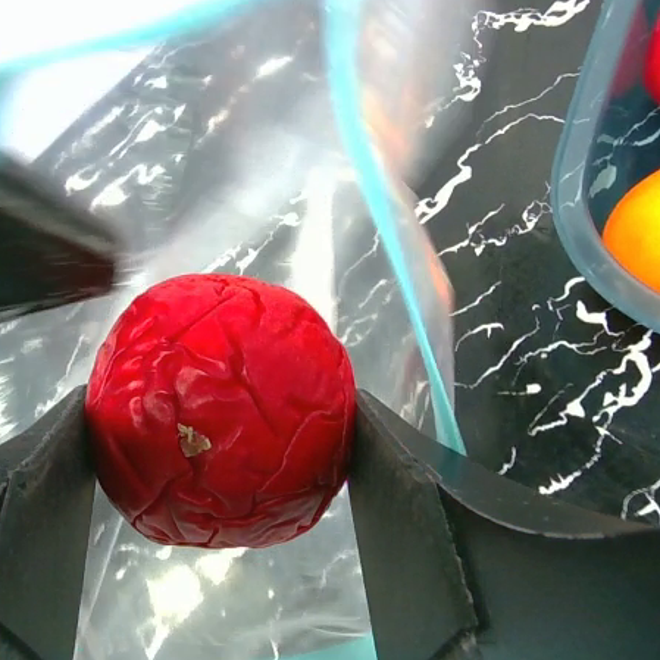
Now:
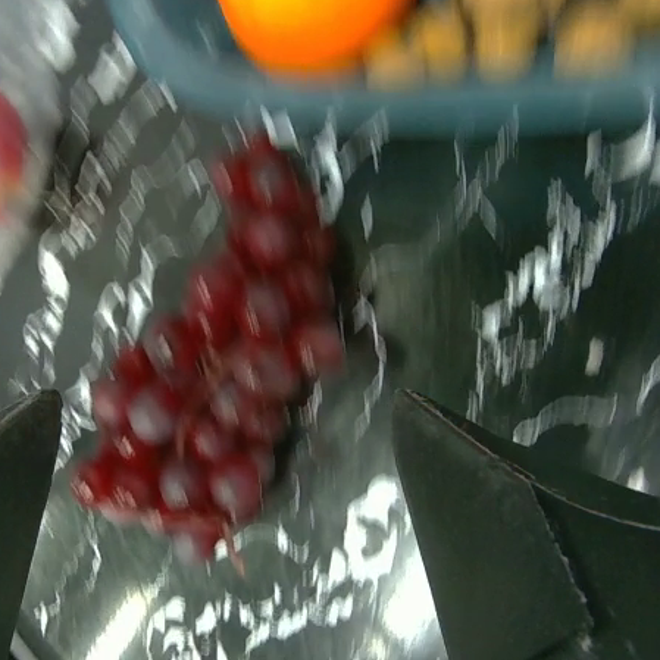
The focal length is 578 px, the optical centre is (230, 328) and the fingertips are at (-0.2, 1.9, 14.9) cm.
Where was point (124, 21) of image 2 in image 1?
[562, 215]
